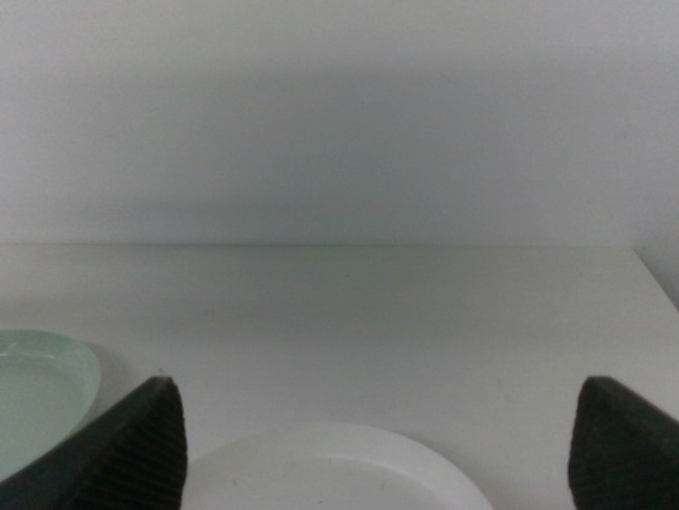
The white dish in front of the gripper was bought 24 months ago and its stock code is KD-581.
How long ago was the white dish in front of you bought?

24 months ago

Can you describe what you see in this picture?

Two dark gripper fingers are held over a plain white surface with a round white dish in the middle and a pale green dish on the left, both partly out of view.

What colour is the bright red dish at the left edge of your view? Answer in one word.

Green

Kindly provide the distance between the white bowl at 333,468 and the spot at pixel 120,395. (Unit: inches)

6 in.

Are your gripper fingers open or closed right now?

They are open, with a wide gap between them.

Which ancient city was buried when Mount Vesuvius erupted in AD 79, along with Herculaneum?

Pompeii was buried by the eruption.

